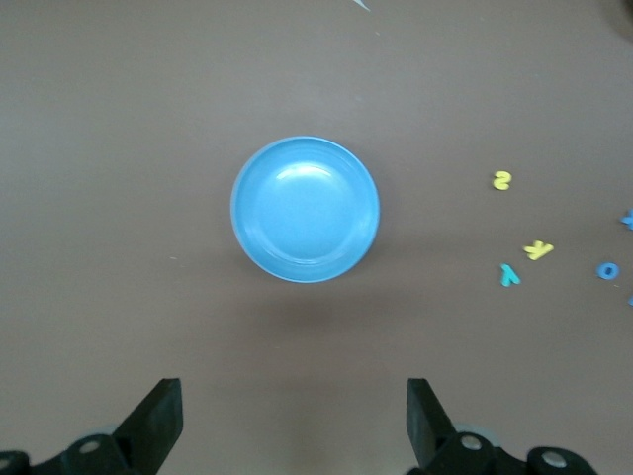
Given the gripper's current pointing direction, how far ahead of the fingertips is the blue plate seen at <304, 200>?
14.9 inches
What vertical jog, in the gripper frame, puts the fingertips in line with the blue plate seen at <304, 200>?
3.4 inches up
